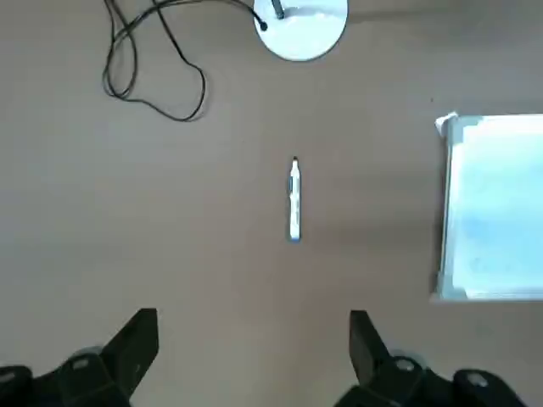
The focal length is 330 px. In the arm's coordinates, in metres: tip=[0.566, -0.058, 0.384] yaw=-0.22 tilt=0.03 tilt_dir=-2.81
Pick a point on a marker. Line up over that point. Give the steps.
Marker: at (293, 203)
Spot straight below the gripper: (278, 204)
Offset right in the picture ≈ 0.023 m
Offset up in the picture ≈ 0.001 m
Picture right, in the arm's axes = (cos(yaw), sin(yaw)) = (cos(-0.22), sin(-0.22)) = (0.976, -0.218)
Picture up, in the arm's axes = (-sin(yaw), cos(yaw)) = (0.218, 0.976)
Move = offset right · picture right + offset up · picture up = 0.023 · (0.976, -0.218) + 0.001 · (0.218, 0.976) = (0.023, -0.004) m
New position = tip + move = (0.566, -0.058) + (0.023, -0.004) = (0.589, -0.062) m
Length of the move = √(0.023² + (-0.004)²) = 0.023 m
Lined up already (within 0.02 m)? 0.023 ≥ 0.02, so no
